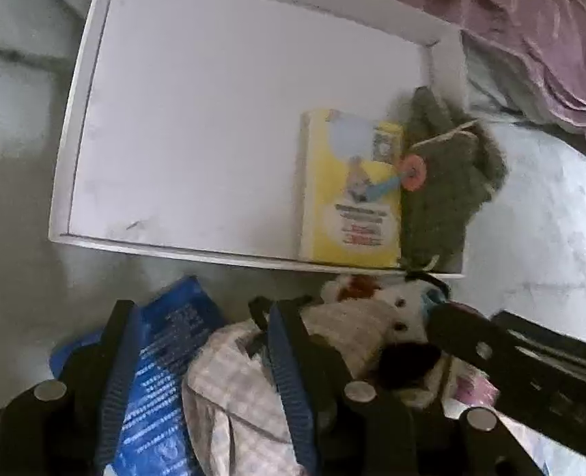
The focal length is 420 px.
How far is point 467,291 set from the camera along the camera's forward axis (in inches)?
12.04

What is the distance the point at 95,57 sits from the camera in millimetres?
220

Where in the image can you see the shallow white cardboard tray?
[85, 101]

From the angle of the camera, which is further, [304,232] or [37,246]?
[304,232]

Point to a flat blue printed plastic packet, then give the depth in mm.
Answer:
[166,436], 191 mm

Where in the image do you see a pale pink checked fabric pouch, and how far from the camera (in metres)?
[248,429], 0.166 metres

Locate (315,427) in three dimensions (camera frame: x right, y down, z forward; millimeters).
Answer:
(6, 38, 78)

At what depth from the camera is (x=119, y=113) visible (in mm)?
230

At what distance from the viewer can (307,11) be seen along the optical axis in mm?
276

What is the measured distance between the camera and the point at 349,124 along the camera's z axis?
26.6 centimetres

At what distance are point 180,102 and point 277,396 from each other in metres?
0.180

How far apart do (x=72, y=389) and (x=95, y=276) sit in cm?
15.5

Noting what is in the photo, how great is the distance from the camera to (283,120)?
10.51 inches

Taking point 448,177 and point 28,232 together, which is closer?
point 28,232

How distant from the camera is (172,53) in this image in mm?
241

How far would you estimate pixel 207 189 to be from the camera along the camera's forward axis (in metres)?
0.249

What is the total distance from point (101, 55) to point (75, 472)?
24.1 centimetres

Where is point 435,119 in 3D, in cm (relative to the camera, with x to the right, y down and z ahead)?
(9.9, -7.7, 26.5)

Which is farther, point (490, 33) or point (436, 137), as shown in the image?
point (490, 33)
